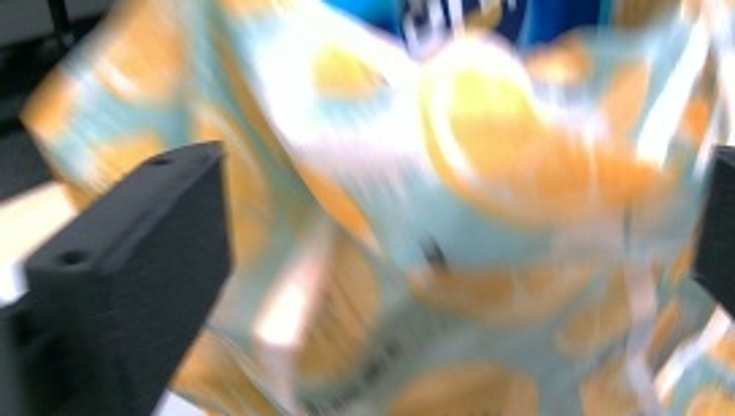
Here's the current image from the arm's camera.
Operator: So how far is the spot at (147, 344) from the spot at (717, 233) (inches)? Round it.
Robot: Straight line: 3 in.
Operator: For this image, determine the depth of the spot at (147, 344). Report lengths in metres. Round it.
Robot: 0.08 m, roughly.
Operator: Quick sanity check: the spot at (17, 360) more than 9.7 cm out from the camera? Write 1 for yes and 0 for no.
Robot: 0
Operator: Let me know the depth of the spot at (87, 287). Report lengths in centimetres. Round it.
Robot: Roughly 7 cm from the viewpoint.
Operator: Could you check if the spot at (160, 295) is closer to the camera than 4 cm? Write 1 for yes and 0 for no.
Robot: 0
